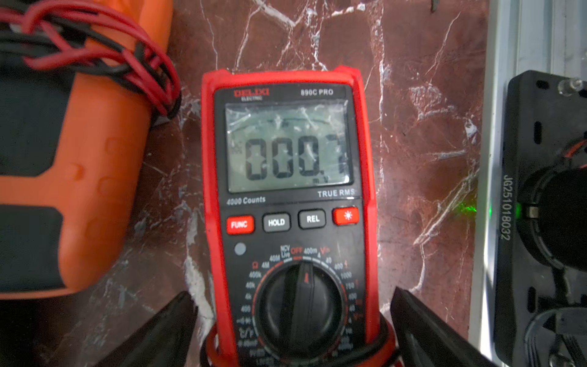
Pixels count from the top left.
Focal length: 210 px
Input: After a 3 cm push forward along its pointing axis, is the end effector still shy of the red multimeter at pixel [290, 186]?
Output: no
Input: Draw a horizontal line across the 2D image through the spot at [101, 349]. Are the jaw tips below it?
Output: no
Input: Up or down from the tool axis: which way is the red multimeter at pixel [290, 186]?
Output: up
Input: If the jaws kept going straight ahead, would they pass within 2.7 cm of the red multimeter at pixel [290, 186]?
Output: no
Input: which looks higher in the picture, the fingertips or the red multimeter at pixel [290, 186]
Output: the red multimeter at pixel [290, 186]
